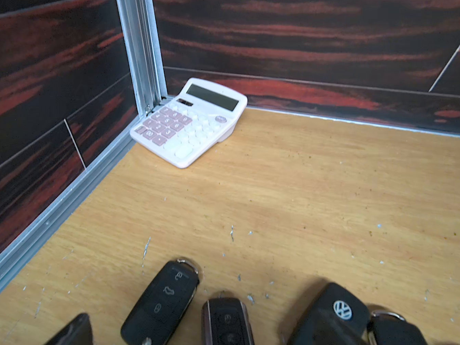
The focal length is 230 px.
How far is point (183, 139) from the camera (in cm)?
32.1
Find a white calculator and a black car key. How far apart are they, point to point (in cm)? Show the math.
White calculator: at (195, 121), depth ≈ 34.0 cm
Black car key: at (152, 322), depth ≈ 16.4 cm
Gap across the image ≈ 18.8 cm
Depth gap = 34.0 - 16.4 = 17.6 cm
Distance = √(gap across the image² + depth gap²) = √(18.8² + 17.6²) = 25.8 cm
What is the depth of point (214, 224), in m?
0.242
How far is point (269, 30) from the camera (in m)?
0.348
